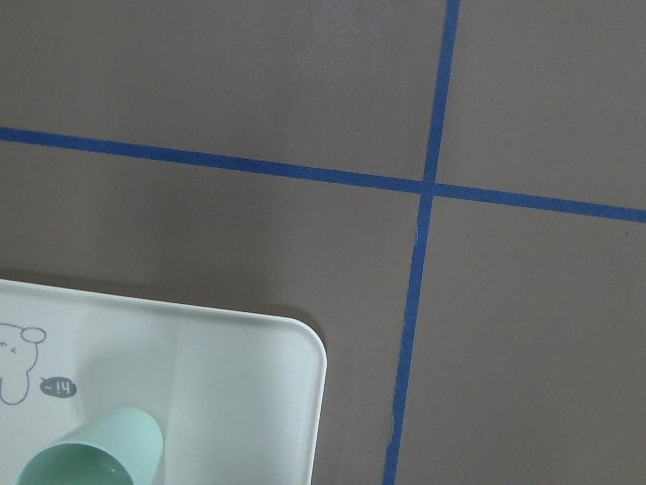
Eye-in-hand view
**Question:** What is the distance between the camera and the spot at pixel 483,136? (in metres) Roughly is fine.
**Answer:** 0.37 metres

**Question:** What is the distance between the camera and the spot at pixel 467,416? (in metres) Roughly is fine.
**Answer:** 0.37 metres

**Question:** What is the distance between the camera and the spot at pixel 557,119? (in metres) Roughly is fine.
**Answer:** 0.37 metres

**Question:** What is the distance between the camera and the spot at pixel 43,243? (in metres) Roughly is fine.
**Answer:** 0.36 metres

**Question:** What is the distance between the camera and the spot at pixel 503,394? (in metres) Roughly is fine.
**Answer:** 0.37 metres

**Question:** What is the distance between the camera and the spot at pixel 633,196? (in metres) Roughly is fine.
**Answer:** 0.37 metres

